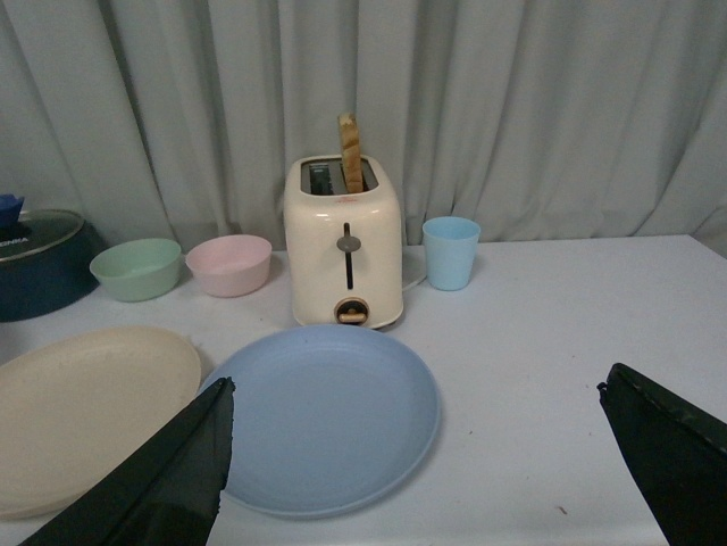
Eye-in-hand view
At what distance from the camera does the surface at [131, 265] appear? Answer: 67.7cm.
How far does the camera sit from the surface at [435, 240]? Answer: 58.6cm.
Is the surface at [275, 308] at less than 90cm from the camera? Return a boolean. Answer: True
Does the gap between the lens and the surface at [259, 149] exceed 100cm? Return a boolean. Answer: False
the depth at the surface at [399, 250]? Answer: 50.5cm.
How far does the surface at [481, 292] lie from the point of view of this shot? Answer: 62.0cm.
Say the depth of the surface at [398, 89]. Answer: 57.8cm.
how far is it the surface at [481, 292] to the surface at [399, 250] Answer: 17.4cm.
